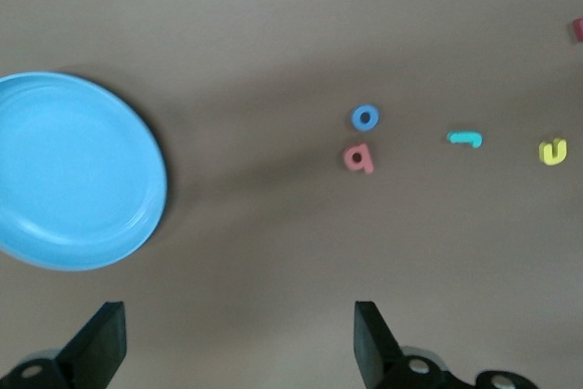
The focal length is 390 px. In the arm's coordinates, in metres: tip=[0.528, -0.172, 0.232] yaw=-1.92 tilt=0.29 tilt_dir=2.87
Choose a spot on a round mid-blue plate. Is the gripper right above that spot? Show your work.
Round mid-blue plate: at (56, 170)
Spot straight below the gripper: (248, 138)
Offset right in the picture ≈ -0.188 m
Offset up in the picture ≈ -0.026 m
Picture right, in the arm's axes = (cos(yaw), sin(yaw)) = (cos(-1.92), sin(-1.92)) = (-0.342, -0.940)
Picture up, in the arm's axes = (-sin(yaw), cos(yaw)) = (0.940, -0.342)
Move = offset right × picture right + offset up × picture up = -0.188 × (-0.342, -0.940) + (-0.026) × (0.940, -0.342) = (0.040, 0.186) m
Target = tip + move = (0.528, -0.172) + (0.040, 0.186) = (0.568, 0.014) m
Distance to move = √(0.040² + 0.186²) = 0.190 m
Lined up (within 0.02 m)? 0.190 ≥ 0.02, so no
